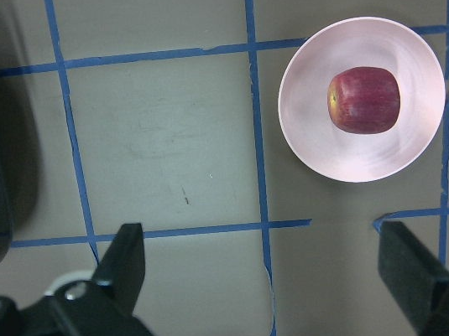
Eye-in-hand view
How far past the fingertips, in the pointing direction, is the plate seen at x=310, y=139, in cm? That'd be 33.2 centimetres.
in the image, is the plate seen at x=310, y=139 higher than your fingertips Yes.
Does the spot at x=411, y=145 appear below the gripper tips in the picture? No.
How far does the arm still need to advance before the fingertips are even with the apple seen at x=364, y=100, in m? About 0.264 metres along the axis.
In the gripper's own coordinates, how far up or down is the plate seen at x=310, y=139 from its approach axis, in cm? Move the gripper 3.3 centimetres down.
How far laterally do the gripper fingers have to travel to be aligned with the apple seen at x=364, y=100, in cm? Something like 12.0 centimetres to the right.
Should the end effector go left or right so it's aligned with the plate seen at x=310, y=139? My answer: right.
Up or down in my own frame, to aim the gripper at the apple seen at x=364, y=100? It's up in the gripper's frame.
